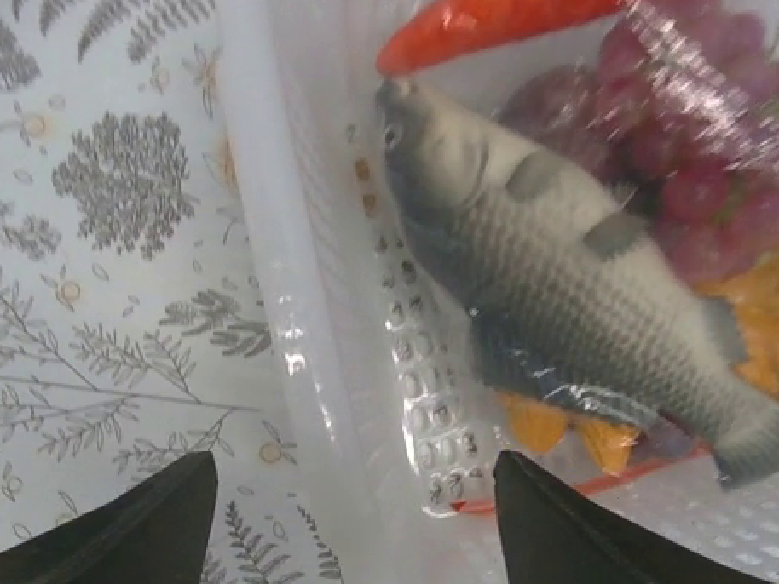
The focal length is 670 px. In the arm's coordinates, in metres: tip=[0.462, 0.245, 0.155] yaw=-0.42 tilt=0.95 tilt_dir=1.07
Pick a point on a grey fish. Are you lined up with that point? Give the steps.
Grey fish: pixel (519, 232)
Spot straight below the gripper: (339, 463)
Error right in the picture ~ 0.060 m
Error up in the picture ~ 0.074 m
Picture right, in the arm's axes = (cos(yaw), sin(yaw)) = (cos(-0.42), sin(-0.42)) = (0.913, -0.408)
Picture up, in the arm's axes = (-sin(yaw), cos(yaw)) = (0.408, 0.913)
Move = error right * picture right + error up * picture up = 0.060 * (0.913, -0.408) + 0.074 * (0.408, 0.913) = (0.085, 0.043) m
New position = tip + move = (0.462, 0.245) + (0.085, 0.043) = (0.547, 0.288) m
Distance to move = sqrt(0.085**2 + 0.043**2) = 0.095 m
Lined up (within 0.02 m)? 0.095 >= 0.02, so no
